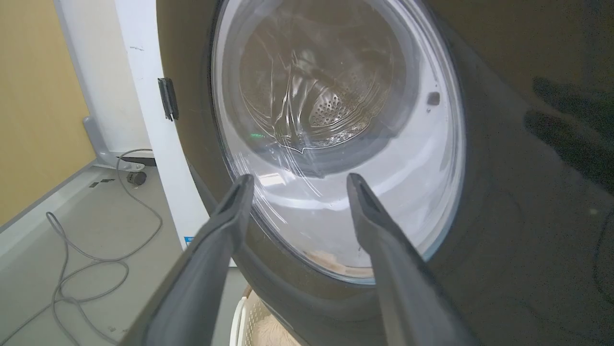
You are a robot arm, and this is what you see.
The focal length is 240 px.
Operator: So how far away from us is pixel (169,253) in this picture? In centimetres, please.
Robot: About 67.1 cm.
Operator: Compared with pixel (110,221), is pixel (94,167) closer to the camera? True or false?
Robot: False.
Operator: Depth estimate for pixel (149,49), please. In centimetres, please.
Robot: Depth: 33.9 cm.
